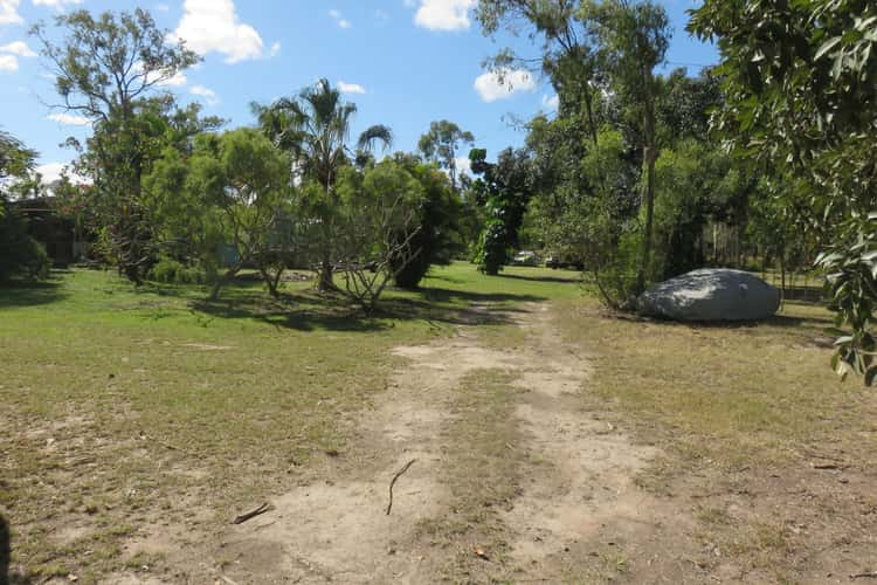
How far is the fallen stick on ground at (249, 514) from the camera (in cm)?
397.9
